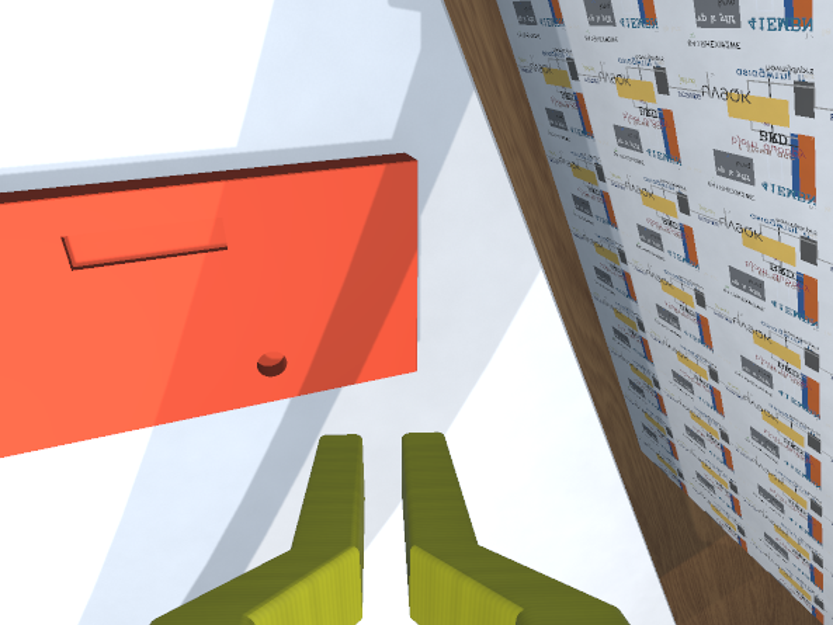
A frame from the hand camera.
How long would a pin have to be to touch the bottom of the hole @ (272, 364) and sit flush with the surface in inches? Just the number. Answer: 0.4
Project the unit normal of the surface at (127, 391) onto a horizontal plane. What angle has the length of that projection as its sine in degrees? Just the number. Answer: 0
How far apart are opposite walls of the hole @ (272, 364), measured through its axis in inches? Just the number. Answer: 0.5
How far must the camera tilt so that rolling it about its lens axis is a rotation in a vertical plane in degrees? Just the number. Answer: 55
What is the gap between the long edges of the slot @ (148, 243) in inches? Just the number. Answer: 0.5
